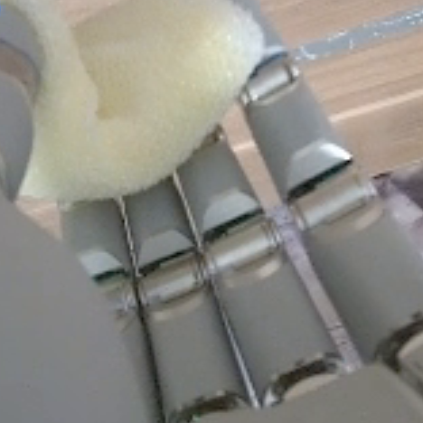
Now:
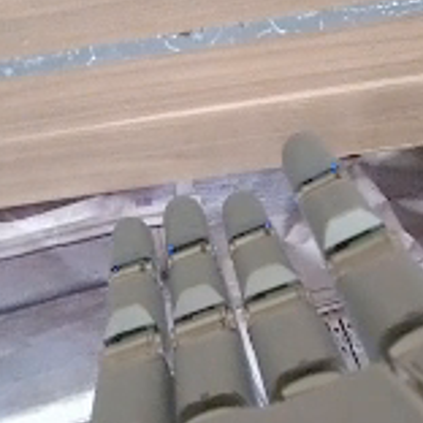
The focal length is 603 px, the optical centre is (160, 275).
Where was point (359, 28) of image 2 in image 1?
[389, 41]
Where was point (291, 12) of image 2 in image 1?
[321, 35]
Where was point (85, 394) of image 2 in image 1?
out of view
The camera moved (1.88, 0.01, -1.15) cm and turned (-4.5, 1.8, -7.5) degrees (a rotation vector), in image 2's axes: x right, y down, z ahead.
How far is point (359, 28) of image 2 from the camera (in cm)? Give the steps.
In image 1: (389, 41)
Lens distortion: small, but non-square pixels can throw off triangulation
Estimated depth ~ 31.9 cm
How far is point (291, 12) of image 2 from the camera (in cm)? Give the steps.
In image 1: (321, 35)
Lens distortion: small, but non-square pixels can throw off triangulation
Estimated depth ~ 29.3 cm
